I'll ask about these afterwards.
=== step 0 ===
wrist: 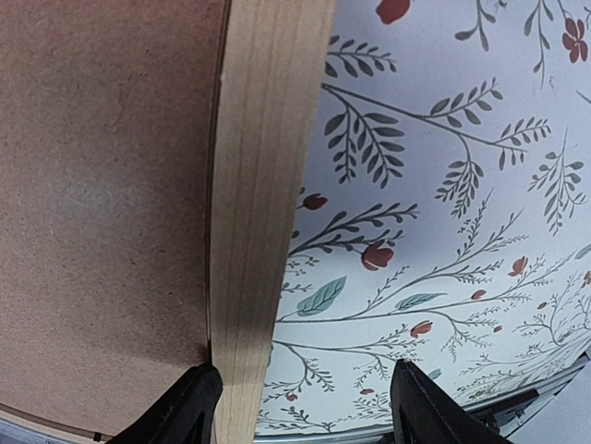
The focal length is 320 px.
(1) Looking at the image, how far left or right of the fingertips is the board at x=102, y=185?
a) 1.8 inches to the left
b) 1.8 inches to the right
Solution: a
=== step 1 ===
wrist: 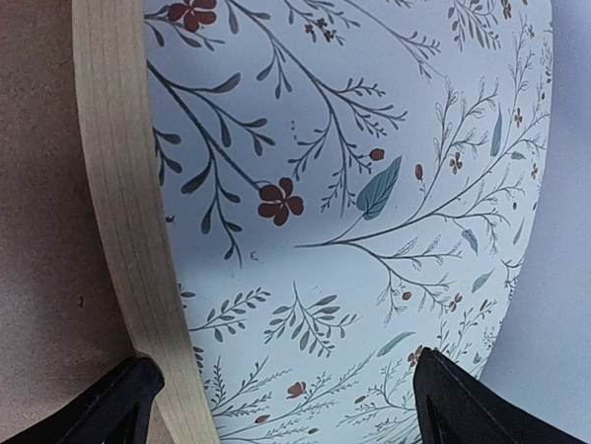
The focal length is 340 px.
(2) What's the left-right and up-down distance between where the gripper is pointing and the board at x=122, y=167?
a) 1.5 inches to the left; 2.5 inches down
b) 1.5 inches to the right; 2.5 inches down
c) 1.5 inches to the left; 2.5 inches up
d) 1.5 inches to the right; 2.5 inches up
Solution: c
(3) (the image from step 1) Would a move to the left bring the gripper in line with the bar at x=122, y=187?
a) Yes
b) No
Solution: a
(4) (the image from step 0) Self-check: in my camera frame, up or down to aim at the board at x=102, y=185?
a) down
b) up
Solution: b
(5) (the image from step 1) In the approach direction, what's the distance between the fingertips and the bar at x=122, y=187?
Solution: 0.4 inches
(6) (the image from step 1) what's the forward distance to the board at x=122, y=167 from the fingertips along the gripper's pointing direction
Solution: 0.4 inches
